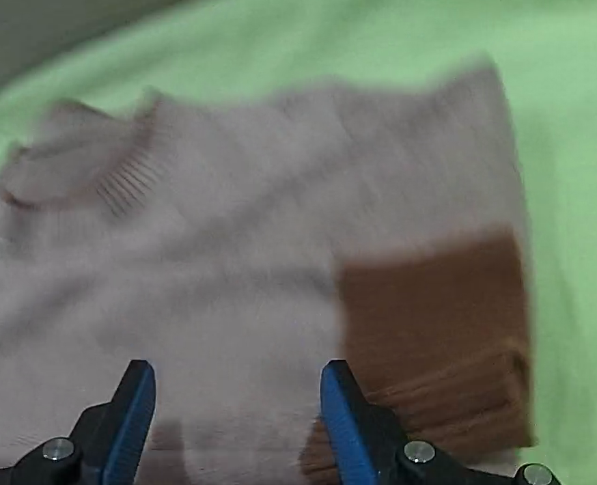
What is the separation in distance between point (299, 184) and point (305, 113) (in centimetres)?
4.2

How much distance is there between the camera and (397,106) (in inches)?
7.22

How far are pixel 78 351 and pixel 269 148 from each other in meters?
0.130

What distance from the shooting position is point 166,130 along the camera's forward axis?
0.216m

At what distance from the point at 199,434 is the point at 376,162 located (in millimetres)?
129

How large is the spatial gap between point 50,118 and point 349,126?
0.199 m

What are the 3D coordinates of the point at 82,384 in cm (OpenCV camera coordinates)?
(-9.5, 6.3, 16.2)

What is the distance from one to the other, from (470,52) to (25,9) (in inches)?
11.92

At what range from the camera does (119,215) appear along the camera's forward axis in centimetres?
20.2

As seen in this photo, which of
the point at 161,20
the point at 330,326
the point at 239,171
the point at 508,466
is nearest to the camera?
the point at 508,466

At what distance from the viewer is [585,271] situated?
5.28 inches

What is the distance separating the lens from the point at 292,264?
0.161 meters

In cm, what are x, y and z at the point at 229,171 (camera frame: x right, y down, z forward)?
(-3.1, -3.3, 19.1)

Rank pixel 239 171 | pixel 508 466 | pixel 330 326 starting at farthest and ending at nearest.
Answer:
pixel 239 171, pixel 330 326, pixel 508 466

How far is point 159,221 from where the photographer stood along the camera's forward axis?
0.628ft

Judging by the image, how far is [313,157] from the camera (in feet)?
0.598

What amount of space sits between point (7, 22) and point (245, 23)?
191mm

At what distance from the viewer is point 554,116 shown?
16.7 centimetres

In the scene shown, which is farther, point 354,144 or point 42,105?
point 42,105

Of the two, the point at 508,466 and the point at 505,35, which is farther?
the point at 505,35

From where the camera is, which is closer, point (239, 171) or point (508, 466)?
point (508, 466)

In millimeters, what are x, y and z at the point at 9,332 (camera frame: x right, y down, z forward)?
(-156, 48, 187)

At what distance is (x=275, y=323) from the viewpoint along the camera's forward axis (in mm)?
155
